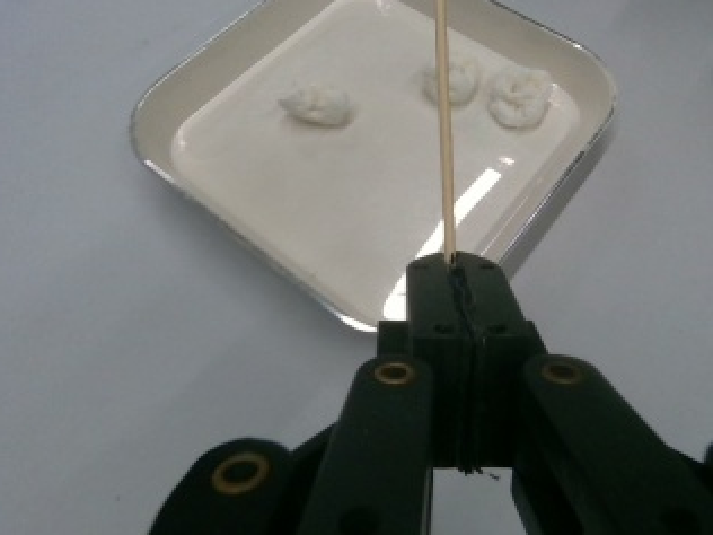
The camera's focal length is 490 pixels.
How far from the tray at (260, 222) is the spot at pixel (292, 73), in cm? Just the number. 7.6
How far from the spot at pixel (353, 120) is the spot at pixel (542, 197), in cm? Just the number. 8.4
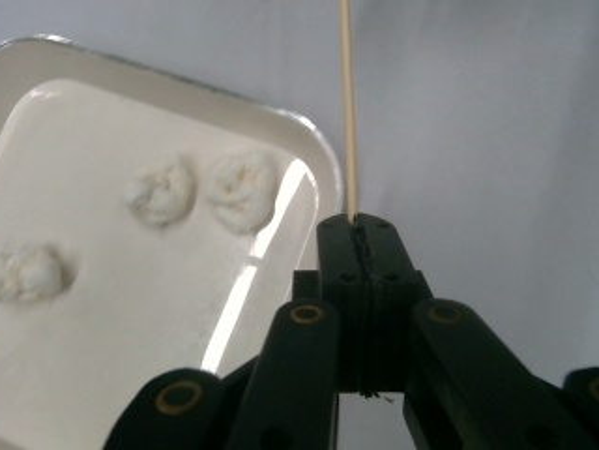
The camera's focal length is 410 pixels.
How far from the spot at pixel (182, 394) is the spot at pixel (81, 291), in cm? Just the number. 11.5
How far from the spot at pixel (32, 205) is the spot at pixel (440, 280), in cm? Just the number. 15.7
